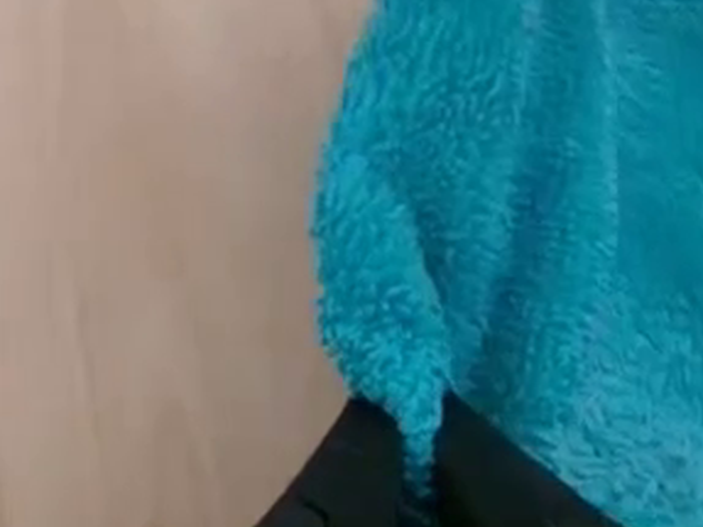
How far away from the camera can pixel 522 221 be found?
0.14m

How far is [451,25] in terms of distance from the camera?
0.12 meters

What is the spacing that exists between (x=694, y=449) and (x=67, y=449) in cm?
13.1

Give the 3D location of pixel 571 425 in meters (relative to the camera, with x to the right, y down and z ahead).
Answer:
(0.041, 0.031, 0.150)

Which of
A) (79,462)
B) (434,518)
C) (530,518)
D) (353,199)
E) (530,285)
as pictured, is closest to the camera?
(530,518)

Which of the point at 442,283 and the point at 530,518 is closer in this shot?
the point at 530,518

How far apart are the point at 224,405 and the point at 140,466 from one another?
0.02m

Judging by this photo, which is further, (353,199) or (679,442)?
(679,442)

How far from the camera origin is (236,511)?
0.555 feet

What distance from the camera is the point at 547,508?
0.235 feet

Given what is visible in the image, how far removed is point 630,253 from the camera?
17.2 centimetres

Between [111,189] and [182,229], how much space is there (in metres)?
0.02

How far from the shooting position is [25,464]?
17.0 cm

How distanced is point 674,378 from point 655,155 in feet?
0.17

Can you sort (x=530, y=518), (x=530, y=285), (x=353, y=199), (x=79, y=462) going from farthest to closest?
(x=79, y=462) > (x=530, y=285) > (x=353, y=199) > (x=530, y=518)

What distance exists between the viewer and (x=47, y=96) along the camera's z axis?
19.1 cm

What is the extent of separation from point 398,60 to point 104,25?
103 mm

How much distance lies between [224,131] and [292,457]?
77 millimetres

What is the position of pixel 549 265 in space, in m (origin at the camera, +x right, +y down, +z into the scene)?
(0.035, 0.001, 0.142)

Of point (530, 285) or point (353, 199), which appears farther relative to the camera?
point (530, 285)

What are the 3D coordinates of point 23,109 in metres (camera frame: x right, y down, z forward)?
(-0.078, -0.036, 0.190)

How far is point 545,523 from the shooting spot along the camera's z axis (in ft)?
0.23

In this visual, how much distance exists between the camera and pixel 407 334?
105 mm
